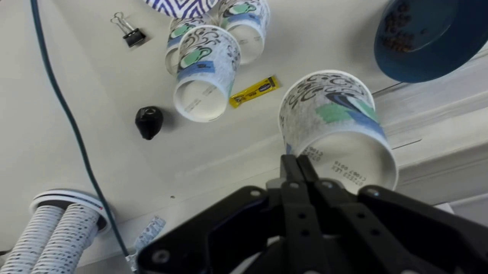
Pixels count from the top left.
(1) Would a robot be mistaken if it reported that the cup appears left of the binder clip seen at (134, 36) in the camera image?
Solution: yes
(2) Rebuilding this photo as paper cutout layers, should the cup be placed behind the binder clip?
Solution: no
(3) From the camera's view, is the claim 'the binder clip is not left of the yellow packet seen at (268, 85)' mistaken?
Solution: yes
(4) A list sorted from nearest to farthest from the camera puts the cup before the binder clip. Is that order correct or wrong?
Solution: correct
